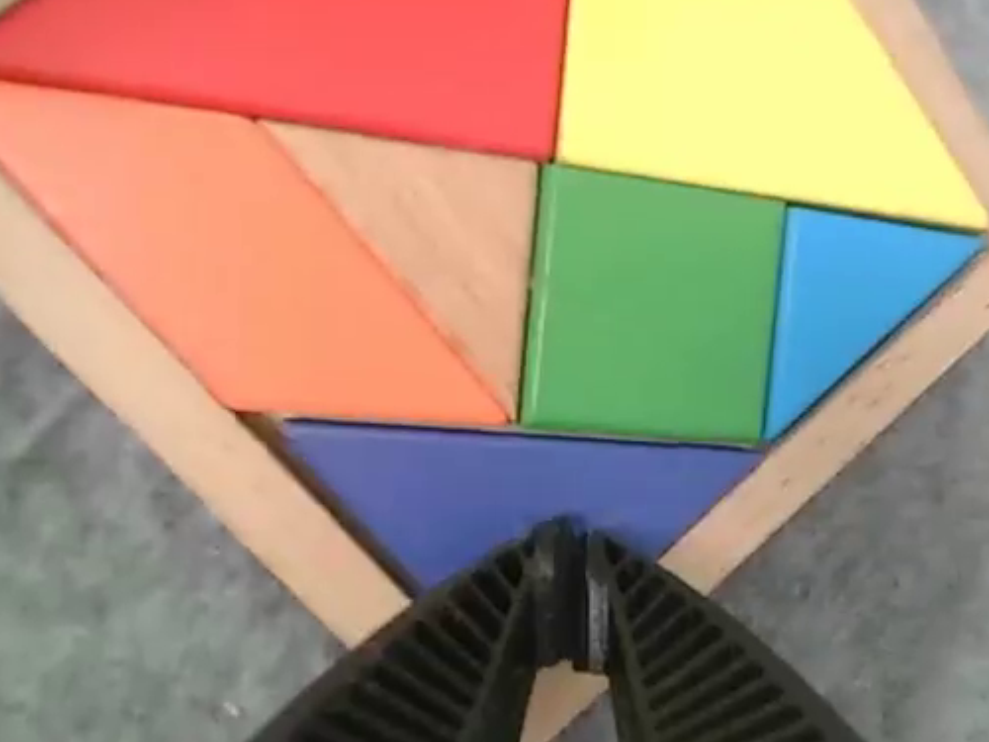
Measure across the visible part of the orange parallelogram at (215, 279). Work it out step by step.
Real size ≈ 2.6 cm
Edge pixels: (159, 333), (315, 184)
Size in the image = √((315 − 159)² + (333 − 184)²) = 216 px
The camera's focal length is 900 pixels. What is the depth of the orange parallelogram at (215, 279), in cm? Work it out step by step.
Distance from the camera = focal length × real size ÷ size in the image = 900 × 2.6 ÷ 216 = 10.8 cm
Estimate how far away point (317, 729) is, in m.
0.086
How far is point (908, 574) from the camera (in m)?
0.148
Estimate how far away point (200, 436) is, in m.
0.109
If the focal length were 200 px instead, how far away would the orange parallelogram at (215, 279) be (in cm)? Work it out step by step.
Distance from the camera = focal length × real size ÷ size in the image = 200 × 2.6 ÷ 216 = 2.4 cm
